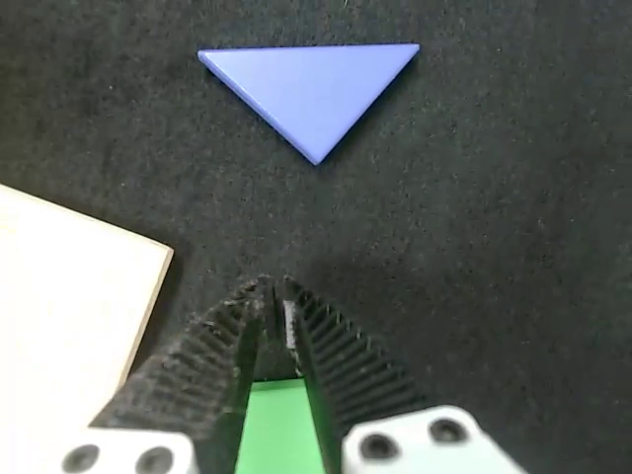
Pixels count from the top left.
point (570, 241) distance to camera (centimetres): 15.3
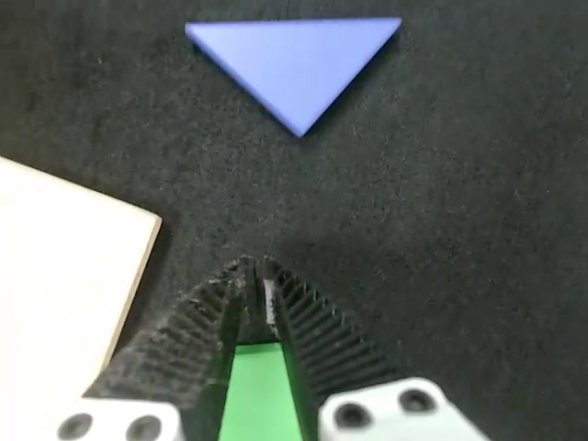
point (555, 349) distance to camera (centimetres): 15.0
